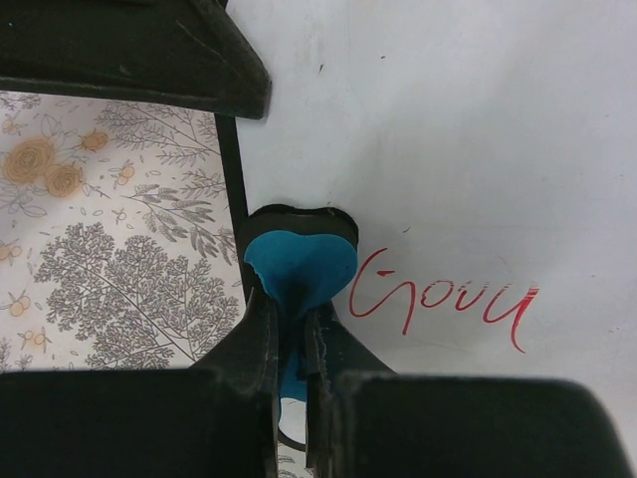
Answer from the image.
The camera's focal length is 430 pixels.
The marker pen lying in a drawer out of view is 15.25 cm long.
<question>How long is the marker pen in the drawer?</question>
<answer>The marker pen in the drawer is 15.25 cm long.</answer>
<question>Depth check: which is nearer the camera, the surface at (438, 144) or the surface at (0, 307)?</question>
<answer>surface at (438, 144)</answer>
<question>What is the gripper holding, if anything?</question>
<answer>a blue and black eraser</answer>
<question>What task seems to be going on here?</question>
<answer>The gripper seems to be wiping red handwriting off a whiteboard.</answer>
<question>Distance from camera: which is greater, the surface at (103, 365) or the blue eraser at pixel (302, 261)?</question>
<answer>surface at (103, 365)</answer>
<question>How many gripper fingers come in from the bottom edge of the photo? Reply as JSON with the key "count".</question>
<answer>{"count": 2}</answer>
